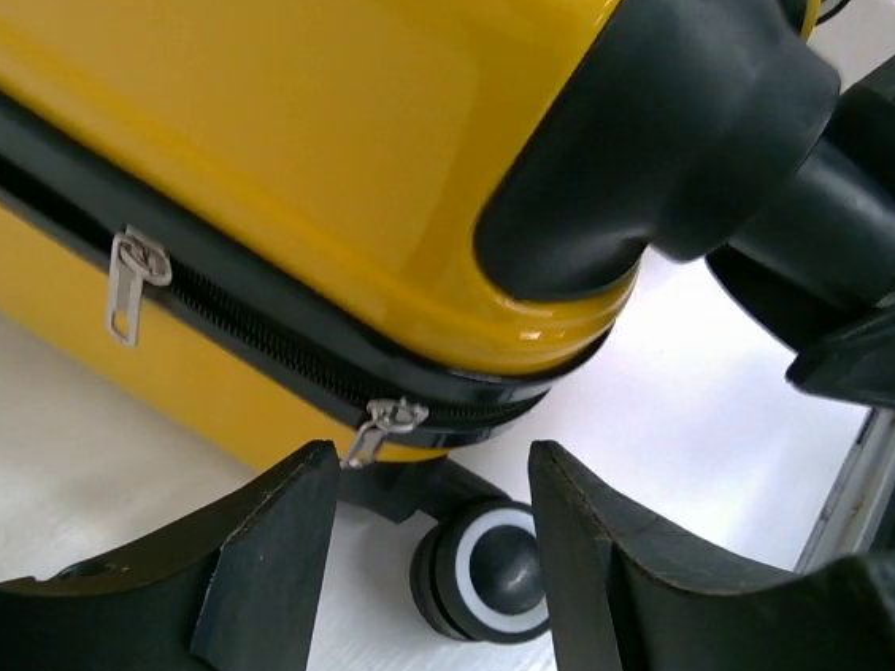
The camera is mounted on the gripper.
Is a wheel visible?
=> Yep.
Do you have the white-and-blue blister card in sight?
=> Nope.
